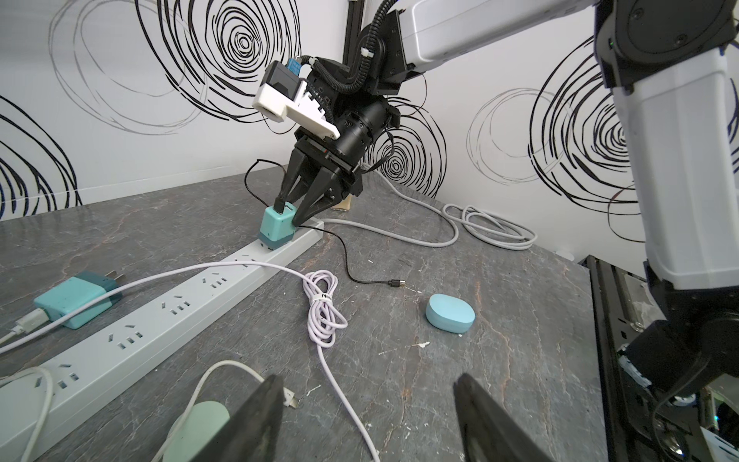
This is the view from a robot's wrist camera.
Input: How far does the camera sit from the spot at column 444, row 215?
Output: 23.3 inches
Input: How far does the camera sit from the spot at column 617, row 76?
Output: 8.7 inches
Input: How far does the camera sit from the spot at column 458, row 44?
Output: 10.9 inches
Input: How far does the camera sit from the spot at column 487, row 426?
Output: 2.7 inches
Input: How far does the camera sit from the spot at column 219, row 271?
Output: 11.8 inches
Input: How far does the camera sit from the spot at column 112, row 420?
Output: 7.8 inches
